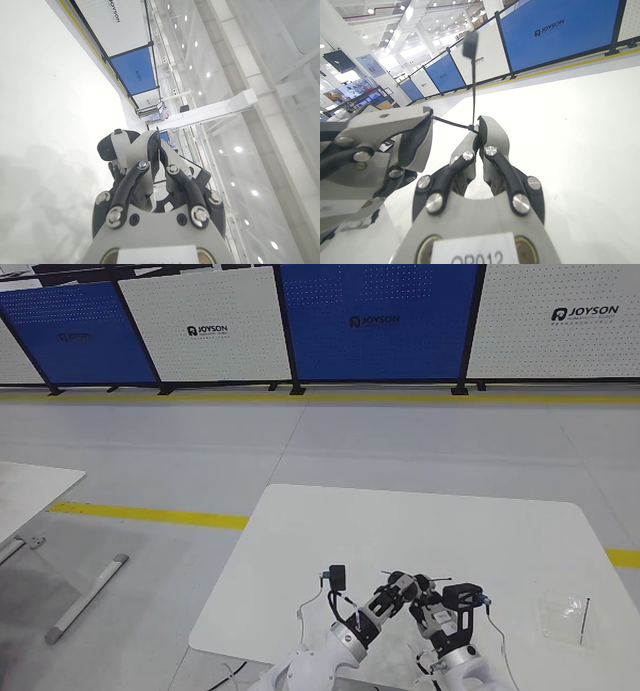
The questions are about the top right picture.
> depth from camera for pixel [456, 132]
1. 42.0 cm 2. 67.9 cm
1. 42.0 cm
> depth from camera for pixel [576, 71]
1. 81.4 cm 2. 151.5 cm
2. 151.5 cm
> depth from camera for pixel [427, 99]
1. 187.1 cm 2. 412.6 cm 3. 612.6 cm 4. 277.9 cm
2. 412.6 cm
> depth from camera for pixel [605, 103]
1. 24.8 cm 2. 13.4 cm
1. 24.8 cm
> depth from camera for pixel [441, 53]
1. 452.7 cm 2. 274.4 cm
2. 274.4 cm
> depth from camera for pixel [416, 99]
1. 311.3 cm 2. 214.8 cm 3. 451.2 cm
3. 451.2 cm
